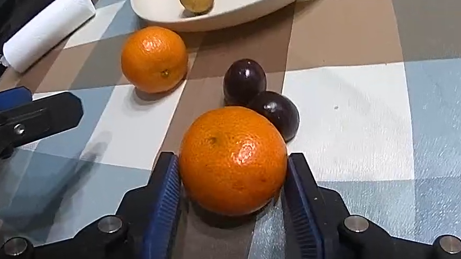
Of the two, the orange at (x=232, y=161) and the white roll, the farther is the white roll.
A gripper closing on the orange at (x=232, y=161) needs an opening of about 4.0 cm.
